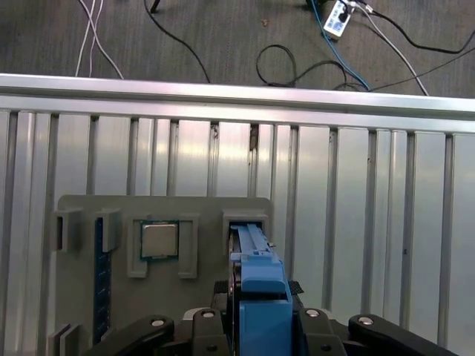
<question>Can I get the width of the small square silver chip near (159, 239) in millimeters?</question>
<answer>32 mm.</answer>
